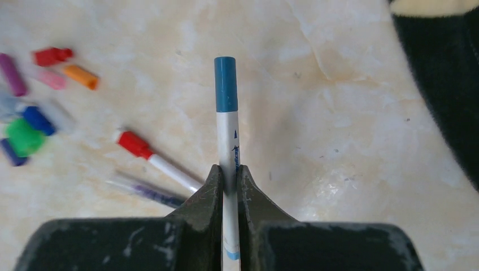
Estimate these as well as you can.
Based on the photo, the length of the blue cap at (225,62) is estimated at 3.0 cm.
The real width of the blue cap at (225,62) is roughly 1.2 cm.
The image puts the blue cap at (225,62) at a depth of 13.2 cm.
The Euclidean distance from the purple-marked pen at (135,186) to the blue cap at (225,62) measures 15.8 cm.
